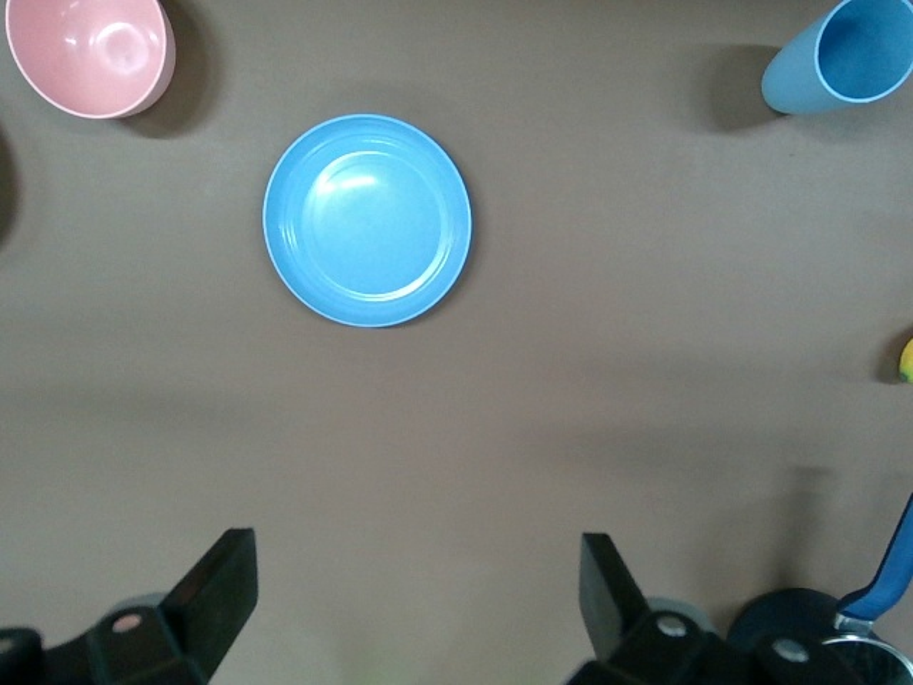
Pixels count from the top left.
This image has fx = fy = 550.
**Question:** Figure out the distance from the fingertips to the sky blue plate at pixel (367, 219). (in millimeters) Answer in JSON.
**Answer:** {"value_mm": 427}

